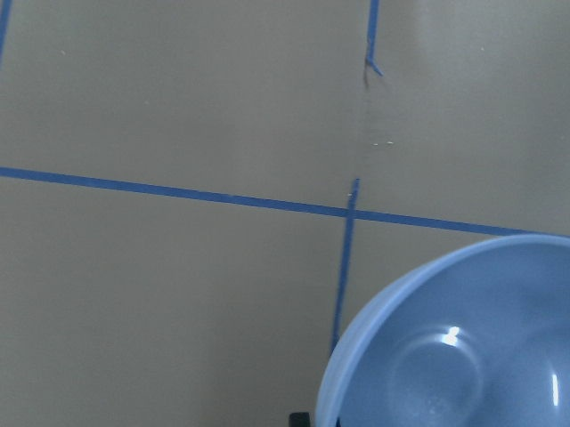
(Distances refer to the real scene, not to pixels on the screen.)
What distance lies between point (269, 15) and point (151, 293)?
1.082ft

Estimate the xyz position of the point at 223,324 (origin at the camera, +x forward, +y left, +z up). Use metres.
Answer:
(0.439, 0.065, -0.116)

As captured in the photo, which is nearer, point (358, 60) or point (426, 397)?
point (426, 397)

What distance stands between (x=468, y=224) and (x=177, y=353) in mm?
348

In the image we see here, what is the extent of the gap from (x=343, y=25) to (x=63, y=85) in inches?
12.31

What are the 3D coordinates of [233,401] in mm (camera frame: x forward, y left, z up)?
(435, 54, -196)

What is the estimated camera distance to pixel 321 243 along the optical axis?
0.452 m

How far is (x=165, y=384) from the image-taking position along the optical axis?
43.1 cm

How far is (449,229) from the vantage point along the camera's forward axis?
0.464 metres

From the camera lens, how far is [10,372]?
1.384 ft

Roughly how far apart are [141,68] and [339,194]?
256 millimetres

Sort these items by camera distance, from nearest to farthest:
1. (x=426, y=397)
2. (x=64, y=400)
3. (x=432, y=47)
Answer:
(x=426, y=397)
(x=64, y=400)
(x=432, y=47)

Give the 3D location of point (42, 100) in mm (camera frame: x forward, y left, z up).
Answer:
(439, 259, 122)

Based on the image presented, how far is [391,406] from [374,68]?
1.232 ft

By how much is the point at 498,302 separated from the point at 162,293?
338mm

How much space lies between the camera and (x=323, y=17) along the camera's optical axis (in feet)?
1.522

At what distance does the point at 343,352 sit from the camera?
0.171m

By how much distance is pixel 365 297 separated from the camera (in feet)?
1.484

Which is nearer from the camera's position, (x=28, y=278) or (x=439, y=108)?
(x=28, y=278)

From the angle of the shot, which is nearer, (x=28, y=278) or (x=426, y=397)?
(x=426, y=397)

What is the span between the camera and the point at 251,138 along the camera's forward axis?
45.2 cm

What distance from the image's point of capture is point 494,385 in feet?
0.643

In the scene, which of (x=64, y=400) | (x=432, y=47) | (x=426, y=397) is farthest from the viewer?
(x=432, y=47)
